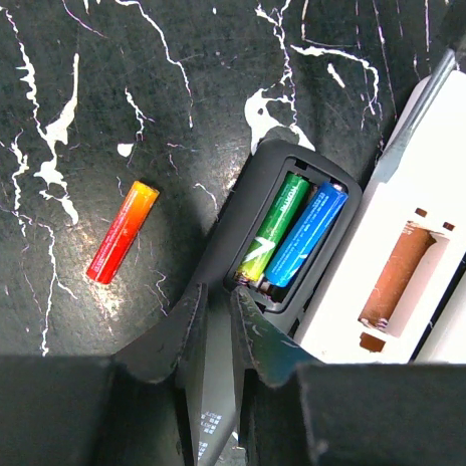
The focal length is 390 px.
Which way do you tap the blue battery at (325,205), left or right in this view, to close the gap between it and the red-orange battery at (140,198)?

Left

If this shot were displayed mirrored, like a selfie preview, is the green battery at (294,188) on the left or right of the red-orange battery at (140,198)?

Left

